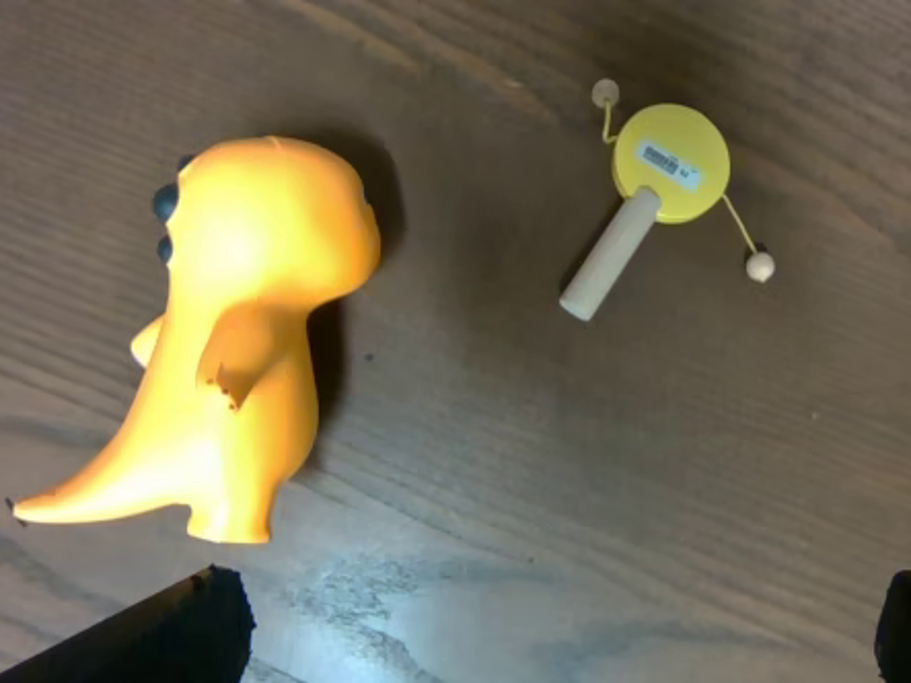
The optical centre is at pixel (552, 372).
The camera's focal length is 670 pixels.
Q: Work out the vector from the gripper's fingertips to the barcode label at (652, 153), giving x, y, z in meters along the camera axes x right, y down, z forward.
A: 0.041, -0.124, 0.182
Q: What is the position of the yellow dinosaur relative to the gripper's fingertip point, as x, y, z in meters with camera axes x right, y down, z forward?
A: -0.090, -0.075, 0.120
